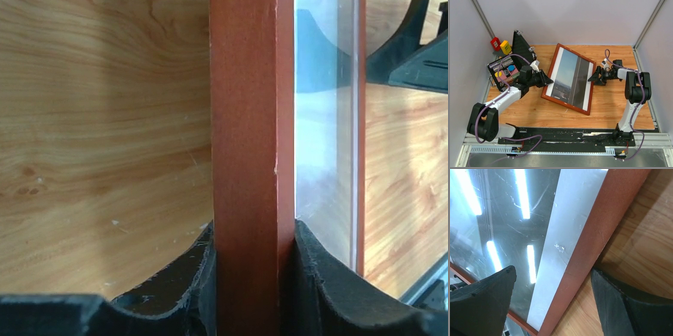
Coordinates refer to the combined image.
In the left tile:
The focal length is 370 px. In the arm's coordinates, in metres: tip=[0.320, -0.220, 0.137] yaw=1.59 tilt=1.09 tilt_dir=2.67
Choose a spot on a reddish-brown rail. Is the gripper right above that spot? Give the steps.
Reddish-brown rail: at (252, 104)
Going straight down, the gripper lands at: (127, 210)
Gap right in the image ~ -0.033 m (as if seen from straight overhead; perspective puts the point's pixel right of the landing spot)
Gap up in the image ~ 0.040 m
Image right, in the arm's axes = (cos(yaw), sin(yaw)) = (cos(1.59), sin(1.59)) = (-0.019, 1.000)
Image up, in the arm's axes = (-sin(yaw), cos(yaw)) = (-1.000, -0.019)
Move = gap right * image right + gap up * image up = -0.033 * (-0.019, 1.000) + 0.040 * (-1.000, -0.019) = (-0.039, -0.034) m
Goal = tip + move = (0.320, -0.220) + (-0.039, -0.034) = (0.281, -0.254) m
Length of the move = sqrt((-0.039)**2 + (-0.034)**2) = 0.052 m
Lined up (within 0.02 m)? 0.052 >= 0.02, so no
